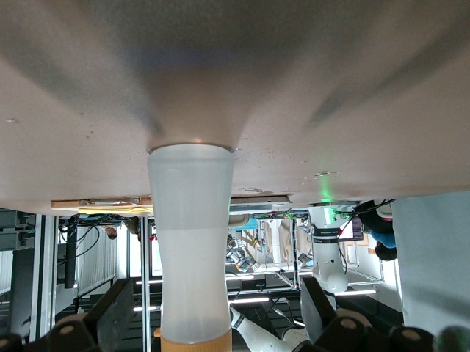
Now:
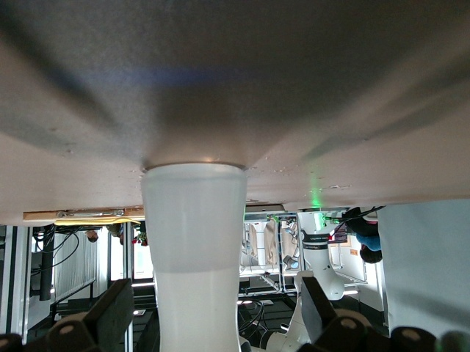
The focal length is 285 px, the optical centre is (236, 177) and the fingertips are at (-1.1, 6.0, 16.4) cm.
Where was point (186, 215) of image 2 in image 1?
[182, 196]
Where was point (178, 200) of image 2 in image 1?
[174, 181]
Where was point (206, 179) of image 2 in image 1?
[197, 160]
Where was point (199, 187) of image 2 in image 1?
[191, 168]
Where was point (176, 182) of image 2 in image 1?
[173, 163]
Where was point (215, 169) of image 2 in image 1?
[204, 150]
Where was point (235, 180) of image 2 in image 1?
[222, 161]
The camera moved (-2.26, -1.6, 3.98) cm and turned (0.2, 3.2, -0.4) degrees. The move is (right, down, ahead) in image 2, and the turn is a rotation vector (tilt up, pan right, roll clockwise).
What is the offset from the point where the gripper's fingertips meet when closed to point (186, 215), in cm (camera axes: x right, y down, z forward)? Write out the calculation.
Match in image 1: (182, 196)
Lens distortion: small
Corrected for the turn = (182, 196) rotated by (-0.2, -3.2, 0.4) degrees = (165, 197)
Parallax in x = 165 − 186 = -21 px
Pixels from centre = 165 − 236 = -71 px
Depth = (focal length × move right − pixels from centre × move ahead) ÷ parallax = (285 × (-2.26) − (-71) × 3.98) ÷ (-21) = (-644.1 − (-282.58)) ÷ (-21) = -361.52 ÷ (-21) = 17.2 cm
Right of the camera = (x − centre x) × depth ÷ focal length = (186 − 236) × 17.2 ÷ 285 = -3.0 cm
Down from the camera = (y − centre y) × depth ÷ focal length = (215 − 177) × 17.2 ÷ 285 = 2.3 cm
Offset = (right, down, depth) − fingertips = (-3.0, 2.3, 17.2) − (-1.1, 6.0, 16.4) = (-1.9, -3.7, 0.8) cm
Between the fingers? no
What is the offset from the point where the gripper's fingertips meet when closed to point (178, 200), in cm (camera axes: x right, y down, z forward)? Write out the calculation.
Match in image 1: (174, 181)
Lens distortion: small
Corrected for the turn = (174, 181) rotated by (-0.2, -3.2, 0.4) degrees = (157, 182)
Parallax in x = 157 − 178 = -21 px
Pixels from centre = 157 − 236 = -79 px
Depth = (focal length × move right − pixels from centre × move ahead) ÷ parallax = (285 × (-2.26) − (-79) × 3.98) ÷ (-21) = (-644.1 − (-314.42)) ÷ (-21) = -329.68 ÷ (-21) = 15.7 cm
Right of the camera = (x − centre x) × depth ÷ focal length = (178 − 236) × 15.7 ÷ 285 = -3.2 cm
Down from the camera = (y − centre y) × depth ÷ focal length = (200 − 177) × 15.7 ÷ 285 = 1.3 cm
Offset = (right, down, depth) − fingertips = (-3.2, 1.3, 15.7) − (-1.1, 6.0, 16.4) = (-2.1, -4.7, -0.7) cm
Between the fingers? no
